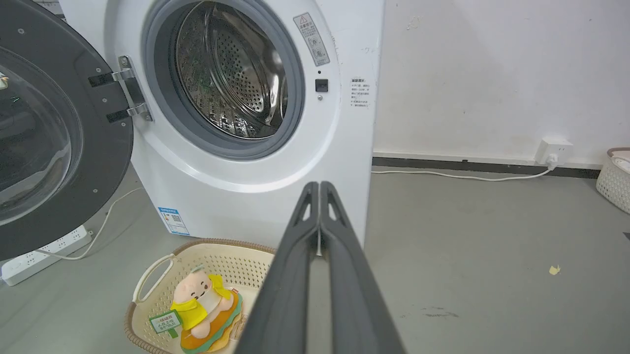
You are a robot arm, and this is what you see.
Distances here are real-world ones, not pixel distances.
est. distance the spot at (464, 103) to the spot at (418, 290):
26 inches
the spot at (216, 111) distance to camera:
28 inches
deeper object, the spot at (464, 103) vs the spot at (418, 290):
the spot at (464, 103)
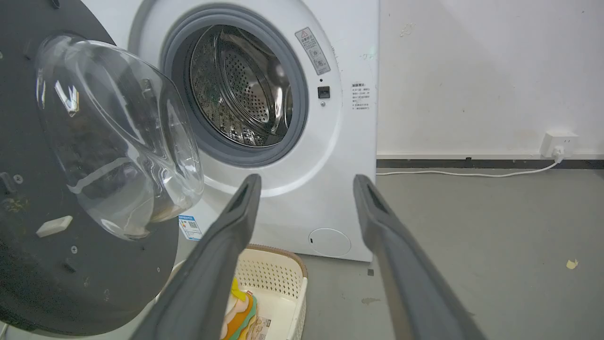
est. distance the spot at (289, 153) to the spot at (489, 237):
25 inches
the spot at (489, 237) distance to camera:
26 inches
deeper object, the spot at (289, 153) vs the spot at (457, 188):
the spot at (457, 188)
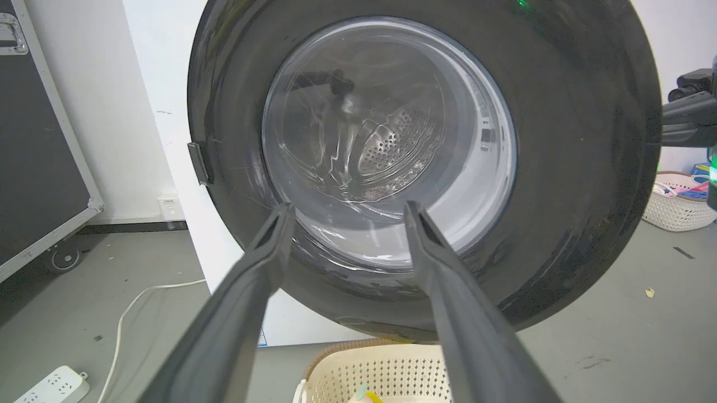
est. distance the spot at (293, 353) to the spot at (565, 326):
26 inches
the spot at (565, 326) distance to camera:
26 inches
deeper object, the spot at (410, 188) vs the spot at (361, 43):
the spot at (410, 188)
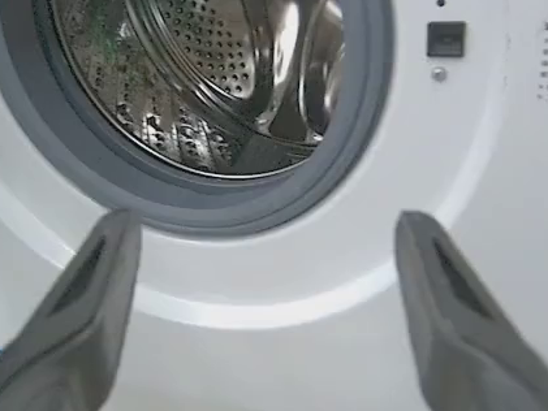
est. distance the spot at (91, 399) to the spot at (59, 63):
22 inches
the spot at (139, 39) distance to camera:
30 inches
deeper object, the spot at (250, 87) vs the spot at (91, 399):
the spot at (250, 87)
